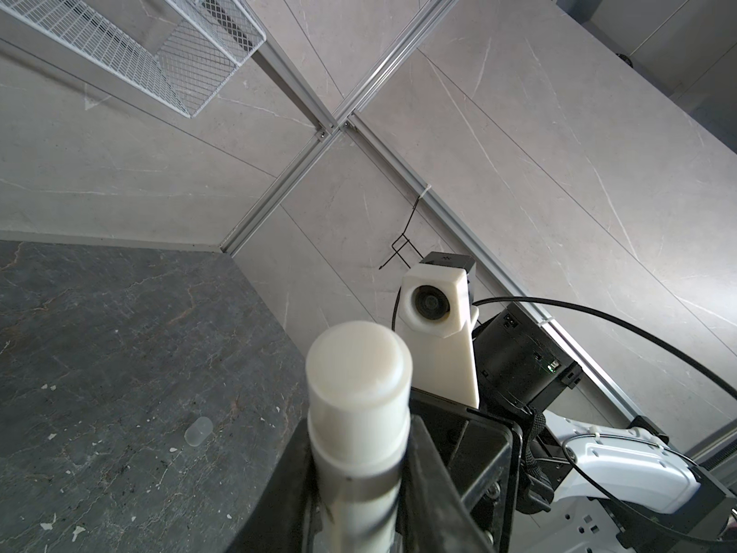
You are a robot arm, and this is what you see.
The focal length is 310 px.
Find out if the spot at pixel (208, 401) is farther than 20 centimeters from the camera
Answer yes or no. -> Yes.
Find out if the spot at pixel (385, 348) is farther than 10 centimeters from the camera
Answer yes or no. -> No.
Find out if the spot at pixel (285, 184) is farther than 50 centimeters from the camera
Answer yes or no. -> Yes.
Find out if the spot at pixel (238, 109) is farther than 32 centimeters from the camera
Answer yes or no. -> Yes.
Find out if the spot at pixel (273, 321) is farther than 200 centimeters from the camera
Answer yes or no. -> No.
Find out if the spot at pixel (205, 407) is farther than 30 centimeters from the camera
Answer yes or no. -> Yes.
